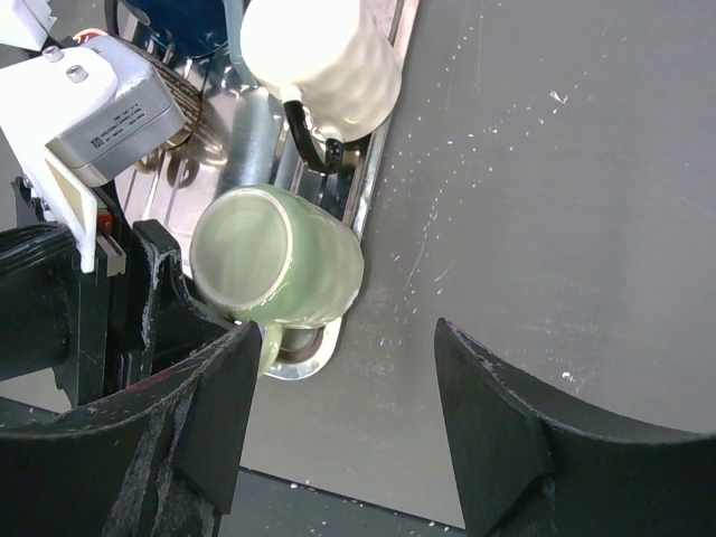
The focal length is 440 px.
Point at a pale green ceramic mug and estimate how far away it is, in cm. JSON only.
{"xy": [276, 263], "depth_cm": 24.0}
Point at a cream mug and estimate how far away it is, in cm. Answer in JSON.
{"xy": [321, 56], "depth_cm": 25.5}
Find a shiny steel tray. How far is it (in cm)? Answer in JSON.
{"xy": [239, 144], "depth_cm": 36.5}
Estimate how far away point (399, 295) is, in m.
0.322
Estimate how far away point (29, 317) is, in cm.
15.9
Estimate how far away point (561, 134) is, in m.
0.311
